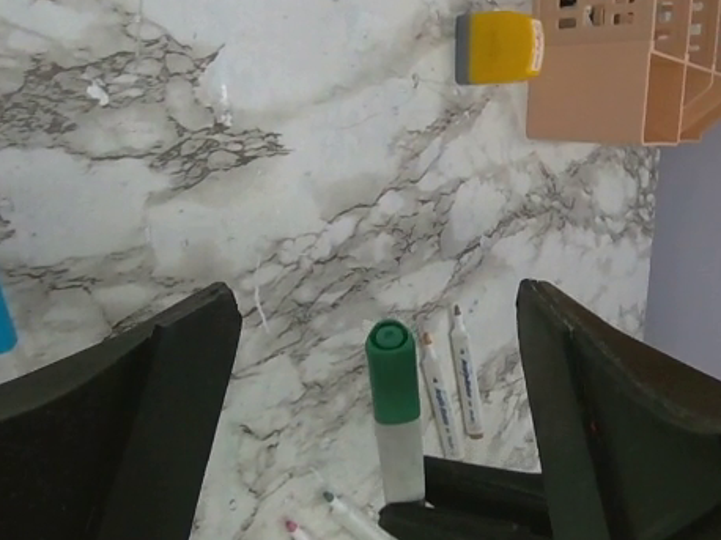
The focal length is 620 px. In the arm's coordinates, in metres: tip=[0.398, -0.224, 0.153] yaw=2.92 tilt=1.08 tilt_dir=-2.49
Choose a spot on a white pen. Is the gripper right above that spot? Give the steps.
White pen: pixel (471, 402)
Where the gripper would land: (111, 236)
Error right in the image ≈ 0.254 m
Error up in the image ≈ -0.154 m
Image right, in the arm's axes = (cos(yaw), sin(yaw)) = (cos(2.92), sin(2.92)) = (-0.976, 0.220)
Image up, in the arm's axes = (-sin(yaw), cos(yaw)) = (-0.220, -0.976)
Move = error right * image right + error up * image up = 0.254 * (-0.976, 0.220) + (-0.154) * (-0.220, -0.976) = (-0.214, 0.206) m
Target = tip + move = (0.398, -0.224) + (-0.214, 0.206) = (0.184, -0.018) m
Distance to move = sqrt((-0.214)^2 + 0.206^2) = 0.297 m
Lined up (within 0.02 m)? 0.297 >= 0.02, so no
